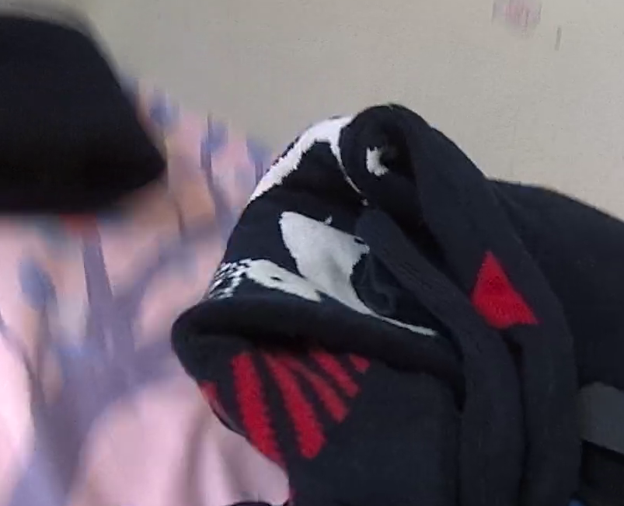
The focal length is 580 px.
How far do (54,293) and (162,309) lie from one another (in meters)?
0.052

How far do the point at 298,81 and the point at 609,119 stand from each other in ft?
0.791

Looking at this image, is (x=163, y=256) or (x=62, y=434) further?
(x=163, y=256)

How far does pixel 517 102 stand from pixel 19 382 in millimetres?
375

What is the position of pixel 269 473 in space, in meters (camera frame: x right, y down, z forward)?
(-0.019, 0.082, 0.209)

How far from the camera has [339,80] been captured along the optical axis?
42.0cm

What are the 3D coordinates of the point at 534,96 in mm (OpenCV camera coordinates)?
(161, -123, 404)

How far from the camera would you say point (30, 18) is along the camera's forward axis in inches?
12.18

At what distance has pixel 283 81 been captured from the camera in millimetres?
424

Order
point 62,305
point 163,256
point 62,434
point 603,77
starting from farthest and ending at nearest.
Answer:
1. point 603,77
2. point 163,256
3. point 62,305
4. point 62,434

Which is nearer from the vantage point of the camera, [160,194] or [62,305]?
[62,305]

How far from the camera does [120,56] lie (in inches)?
16.89

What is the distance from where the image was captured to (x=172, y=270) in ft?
0.957

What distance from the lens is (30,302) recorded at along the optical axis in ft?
0.734

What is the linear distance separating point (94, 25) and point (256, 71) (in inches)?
5.72

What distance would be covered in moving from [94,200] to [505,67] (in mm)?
295

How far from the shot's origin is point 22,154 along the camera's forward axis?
0.255m

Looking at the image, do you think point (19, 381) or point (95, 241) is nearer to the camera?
point (19, 381)

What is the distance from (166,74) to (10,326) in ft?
0.908

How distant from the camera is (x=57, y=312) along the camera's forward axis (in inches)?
9.00

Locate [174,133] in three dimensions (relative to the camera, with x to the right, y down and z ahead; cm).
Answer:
(-10.5, -9.0, 41.9)

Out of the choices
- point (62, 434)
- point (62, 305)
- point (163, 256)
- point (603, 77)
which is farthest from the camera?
point (603, 77)

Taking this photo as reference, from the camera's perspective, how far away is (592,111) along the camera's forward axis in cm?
40.1
